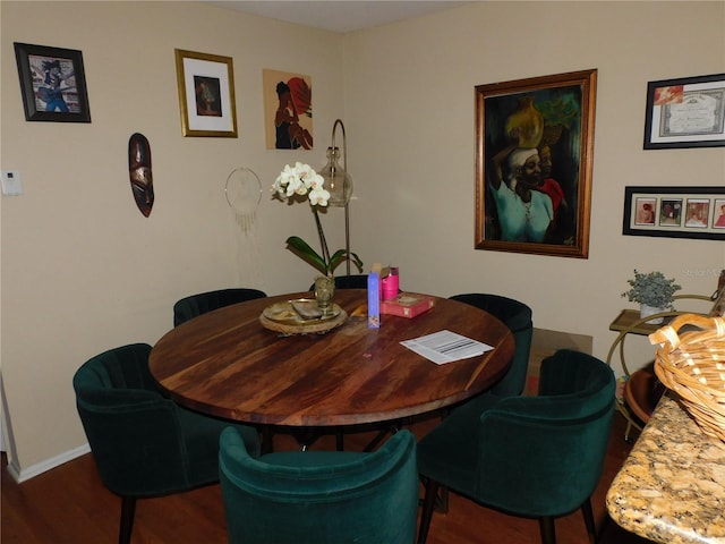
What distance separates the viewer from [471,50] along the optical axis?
11.0ft

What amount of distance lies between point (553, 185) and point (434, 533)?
214 cm

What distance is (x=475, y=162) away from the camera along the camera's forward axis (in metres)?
3.45

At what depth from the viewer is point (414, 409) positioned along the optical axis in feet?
4.95

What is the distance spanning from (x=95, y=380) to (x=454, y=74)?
9.50 feet

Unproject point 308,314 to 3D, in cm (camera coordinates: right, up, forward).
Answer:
(-24, -19, 226)

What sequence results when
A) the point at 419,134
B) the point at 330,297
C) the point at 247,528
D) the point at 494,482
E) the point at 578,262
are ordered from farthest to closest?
the point at 419,134
the point at 578,262
the point at 330,297
the point at 494,482
the point at 247,528

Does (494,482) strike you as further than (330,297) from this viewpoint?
No

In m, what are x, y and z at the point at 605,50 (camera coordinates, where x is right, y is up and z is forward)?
(1.38, 1.25, 2.85)

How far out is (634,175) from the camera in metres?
2.86

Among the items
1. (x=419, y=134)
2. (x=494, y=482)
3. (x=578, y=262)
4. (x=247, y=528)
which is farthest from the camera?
(x=419, y=134)

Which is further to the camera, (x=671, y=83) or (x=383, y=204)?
(x=383, y=204)

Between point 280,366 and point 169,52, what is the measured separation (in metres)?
2.18

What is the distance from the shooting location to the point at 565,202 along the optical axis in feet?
10.3

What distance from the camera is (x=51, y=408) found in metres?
2.71

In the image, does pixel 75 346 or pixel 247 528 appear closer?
pixel 247 528

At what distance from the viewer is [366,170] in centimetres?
408

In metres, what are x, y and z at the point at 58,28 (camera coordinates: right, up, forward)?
(-1.52, 1.21, 2.52)

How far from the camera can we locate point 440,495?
232 centimetres

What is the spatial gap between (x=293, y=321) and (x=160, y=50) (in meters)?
1.89

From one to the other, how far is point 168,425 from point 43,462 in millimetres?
1568

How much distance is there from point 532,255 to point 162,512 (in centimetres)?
259

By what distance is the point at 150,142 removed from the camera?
294cm
